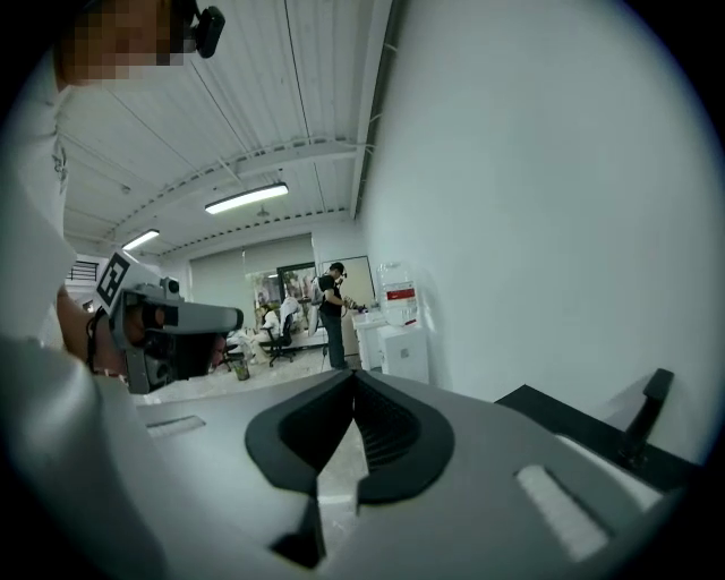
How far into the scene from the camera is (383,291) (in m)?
1.199

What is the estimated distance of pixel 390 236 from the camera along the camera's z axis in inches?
72.04

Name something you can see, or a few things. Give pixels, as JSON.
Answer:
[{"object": "counter", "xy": [565, 420]}]

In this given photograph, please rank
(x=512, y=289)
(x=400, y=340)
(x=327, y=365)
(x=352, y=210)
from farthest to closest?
(x=352, y=210)
(x=327, y=365)
(x=400, y=340)
(x=512, y=289)

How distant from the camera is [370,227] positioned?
271.1 cm

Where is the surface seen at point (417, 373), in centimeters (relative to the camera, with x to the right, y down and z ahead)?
(39.8, 60.4, 109.4)

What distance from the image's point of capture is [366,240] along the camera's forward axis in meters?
3.322

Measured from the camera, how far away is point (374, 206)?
7.501ft

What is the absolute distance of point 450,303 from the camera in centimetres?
91.2

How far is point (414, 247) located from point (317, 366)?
2.542 meters

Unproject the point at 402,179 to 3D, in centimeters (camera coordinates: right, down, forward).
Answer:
(33.9, -87.0, 122.8)

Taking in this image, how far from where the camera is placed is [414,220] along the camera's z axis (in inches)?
46.87

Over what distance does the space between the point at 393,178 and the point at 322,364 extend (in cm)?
295.4

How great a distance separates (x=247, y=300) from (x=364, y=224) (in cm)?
330.5

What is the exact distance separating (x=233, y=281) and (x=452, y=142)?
479.1 centimetres

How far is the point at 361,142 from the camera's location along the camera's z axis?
1577mm

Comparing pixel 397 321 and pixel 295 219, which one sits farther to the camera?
pixel 295 219

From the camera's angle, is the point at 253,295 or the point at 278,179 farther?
the point at 253,295
